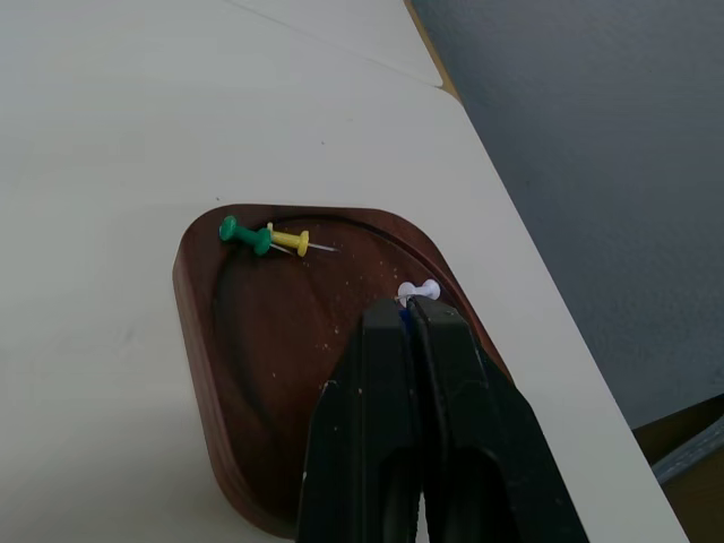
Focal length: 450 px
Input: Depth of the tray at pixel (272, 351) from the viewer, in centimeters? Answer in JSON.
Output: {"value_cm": 11.6}
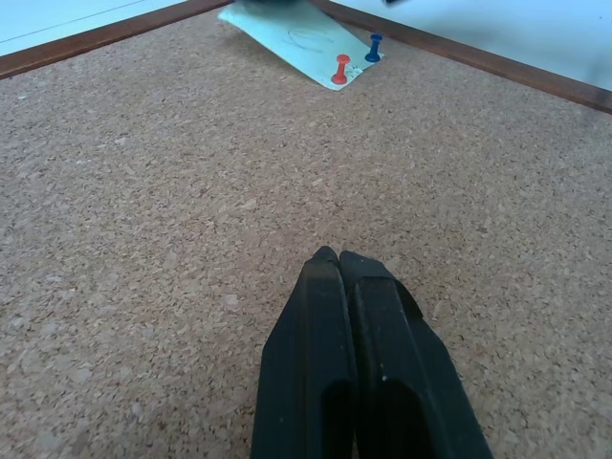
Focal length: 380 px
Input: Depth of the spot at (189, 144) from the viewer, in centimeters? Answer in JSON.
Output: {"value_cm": 14.4}
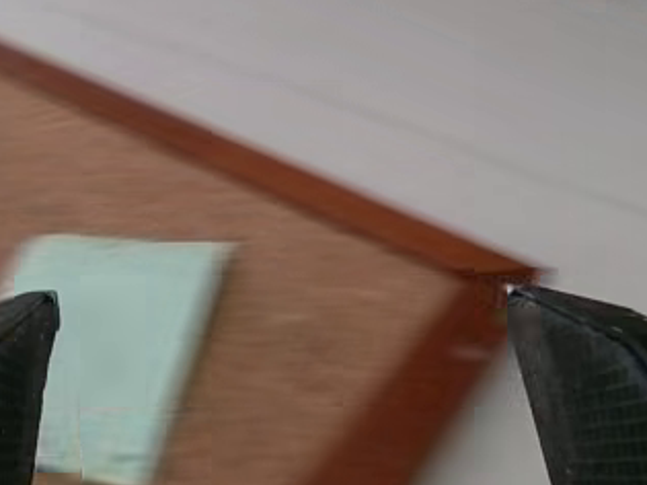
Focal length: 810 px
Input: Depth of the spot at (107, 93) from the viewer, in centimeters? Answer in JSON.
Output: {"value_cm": 28.4}
